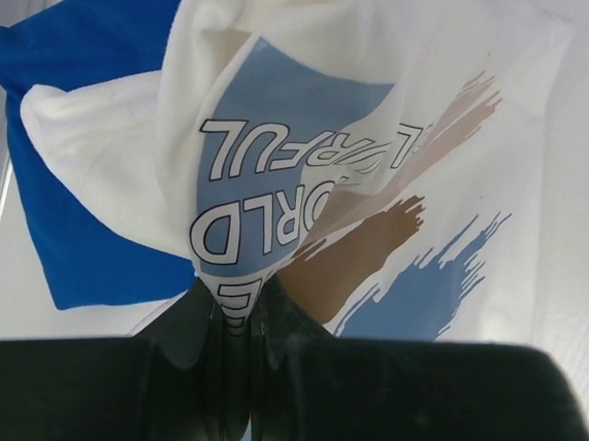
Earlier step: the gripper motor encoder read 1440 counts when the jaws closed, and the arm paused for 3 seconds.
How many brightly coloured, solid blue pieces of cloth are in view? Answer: One
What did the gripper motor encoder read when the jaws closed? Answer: 1440 counts
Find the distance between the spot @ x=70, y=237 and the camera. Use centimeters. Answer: 30.6cm.
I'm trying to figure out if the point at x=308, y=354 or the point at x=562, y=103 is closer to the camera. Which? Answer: The point at x=308, y=354.
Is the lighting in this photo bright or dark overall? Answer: Bright
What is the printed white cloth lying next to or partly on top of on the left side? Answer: It is lying partly over a bright blue cloth.
